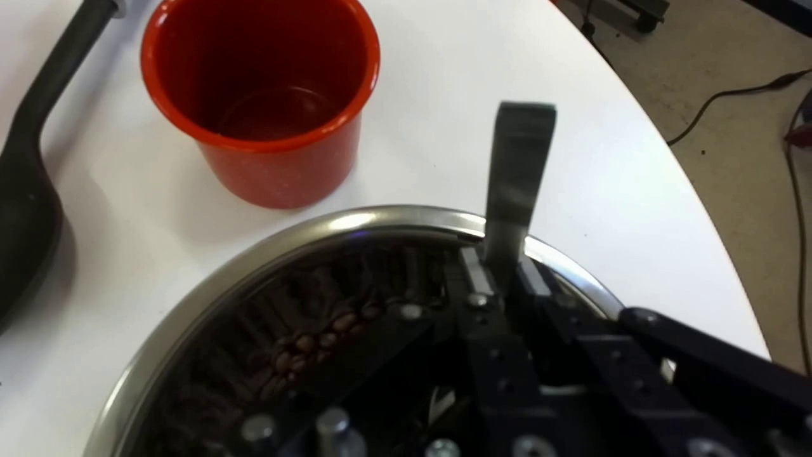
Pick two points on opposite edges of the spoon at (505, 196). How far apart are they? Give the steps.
Actual size: about 1.4 cm
Opposite edges: (487, 194), (536, 201)
Apparent size = sqrt((536 - 487)^2 + (201 - 194)^2) = 49 px
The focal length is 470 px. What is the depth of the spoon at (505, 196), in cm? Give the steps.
Distance = focal length * actual size / apparent size = 470 * 1.4 / 49 = 13.4 cm
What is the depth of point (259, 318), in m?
0.18
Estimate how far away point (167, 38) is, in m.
0.19
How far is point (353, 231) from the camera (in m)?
0.18
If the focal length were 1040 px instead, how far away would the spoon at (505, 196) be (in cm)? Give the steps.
Distance = focal length * actual size / apparent size = 1040 * 1.4 / 49 = 29.7 cm
